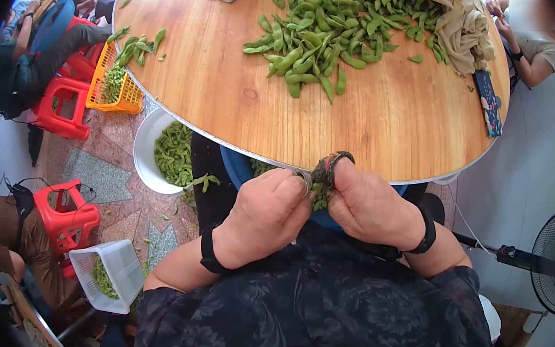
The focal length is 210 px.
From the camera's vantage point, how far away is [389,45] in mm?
254

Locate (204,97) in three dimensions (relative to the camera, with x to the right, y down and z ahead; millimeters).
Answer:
(-98, -99, 255)

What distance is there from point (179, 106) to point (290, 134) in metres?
0.157

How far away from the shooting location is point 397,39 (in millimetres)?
262

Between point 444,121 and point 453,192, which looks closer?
point 444,121

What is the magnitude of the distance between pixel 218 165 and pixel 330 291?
0.319 m

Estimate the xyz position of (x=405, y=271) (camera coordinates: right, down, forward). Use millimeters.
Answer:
(196, 154, 257)

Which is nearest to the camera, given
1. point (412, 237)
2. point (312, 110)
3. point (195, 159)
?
point (412, 237)

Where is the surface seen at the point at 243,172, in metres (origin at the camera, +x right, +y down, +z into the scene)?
(-0.064, -0.002, 0.388)

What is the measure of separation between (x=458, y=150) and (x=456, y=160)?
21mm

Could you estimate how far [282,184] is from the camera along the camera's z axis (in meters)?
0.205

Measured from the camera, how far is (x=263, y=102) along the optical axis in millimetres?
257

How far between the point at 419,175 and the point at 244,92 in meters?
0.278

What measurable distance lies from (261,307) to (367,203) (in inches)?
5.94

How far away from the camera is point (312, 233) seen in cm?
33.3

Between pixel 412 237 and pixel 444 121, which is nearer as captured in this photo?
pixel 412 237

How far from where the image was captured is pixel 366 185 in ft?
0.615

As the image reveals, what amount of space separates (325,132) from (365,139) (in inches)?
2.24

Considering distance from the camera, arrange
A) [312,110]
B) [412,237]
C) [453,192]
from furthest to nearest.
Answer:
1. [453,192]
2. [312,110]
3. [412,237]

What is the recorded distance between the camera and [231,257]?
220 mm

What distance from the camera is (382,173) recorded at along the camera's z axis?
264mm

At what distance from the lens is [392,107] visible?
0.263 meters
